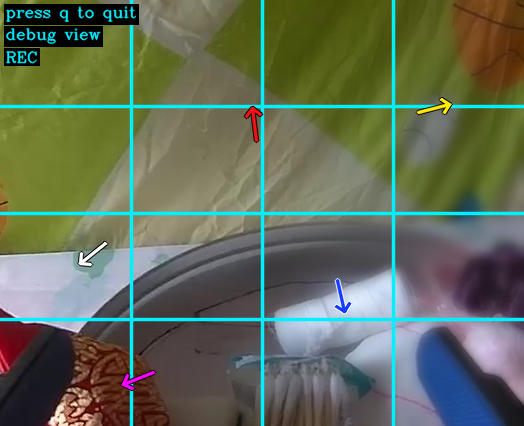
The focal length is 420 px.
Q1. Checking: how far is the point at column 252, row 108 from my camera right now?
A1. about 0.334 metres

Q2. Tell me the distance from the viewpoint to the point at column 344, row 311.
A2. about 0.224 metres

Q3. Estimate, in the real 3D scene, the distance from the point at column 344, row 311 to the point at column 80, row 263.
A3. about 0.240 metres

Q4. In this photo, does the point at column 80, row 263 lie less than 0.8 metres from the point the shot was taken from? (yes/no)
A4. yes

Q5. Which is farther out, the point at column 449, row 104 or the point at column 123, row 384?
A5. the point at column 449, row 104

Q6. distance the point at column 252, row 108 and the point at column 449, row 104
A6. about 0.184 metres

